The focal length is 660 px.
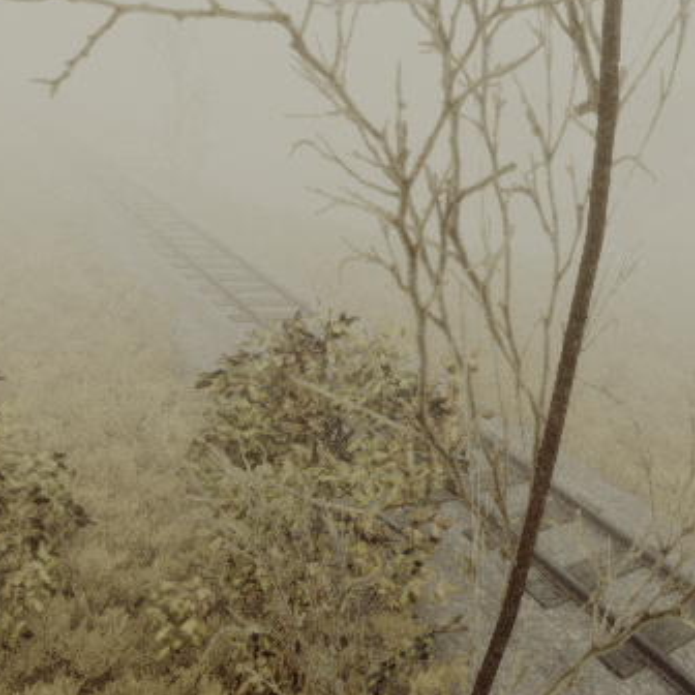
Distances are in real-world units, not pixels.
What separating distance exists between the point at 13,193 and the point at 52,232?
6340mm

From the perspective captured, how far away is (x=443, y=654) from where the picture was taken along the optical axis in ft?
24.6

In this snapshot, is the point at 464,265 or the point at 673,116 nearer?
the point at 464,265

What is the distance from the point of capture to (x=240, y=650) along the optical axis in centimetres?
732

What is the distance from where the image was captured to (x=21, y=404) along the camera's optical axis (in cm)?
1035

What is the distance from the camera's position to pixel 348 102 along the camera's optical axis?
7.10 ft

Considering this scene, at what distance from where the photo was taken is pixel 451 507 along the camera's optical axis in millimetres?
9702

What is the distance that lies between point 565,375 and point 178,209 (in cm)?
2339

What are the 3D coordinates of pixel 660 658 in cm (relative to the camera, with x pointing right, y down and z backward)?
(331, 319, -742)

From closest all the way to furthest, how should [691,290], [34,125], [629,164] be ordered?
[691,290] < [34,125] < [629,164]

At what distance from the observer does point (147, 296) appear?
15286mm

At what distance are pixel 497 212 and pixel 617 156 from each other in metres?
9.18

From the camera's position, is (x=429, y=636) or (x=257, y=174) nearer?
(x=429, y=636)

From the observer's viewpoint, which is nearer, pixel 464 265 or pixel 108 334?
pixel 464 265

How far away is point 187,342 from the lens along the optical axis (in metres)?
14.0

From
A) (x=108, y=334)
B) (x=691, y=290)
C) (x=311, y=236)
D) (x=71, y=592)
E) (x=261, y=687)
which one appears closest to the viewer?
(x=261, y=687)

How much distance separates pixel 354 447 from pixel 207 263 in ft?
41.0

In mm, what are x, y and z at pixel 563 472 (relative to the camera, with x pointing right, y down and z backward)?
(3692, 2028, -11561)

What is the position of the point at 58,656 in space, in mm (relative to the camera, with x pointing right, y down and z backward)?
(-2877, 3013, -7274)

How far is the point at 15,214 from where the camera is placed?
20997mm

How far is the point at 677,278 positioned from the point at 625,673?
97.3 feet
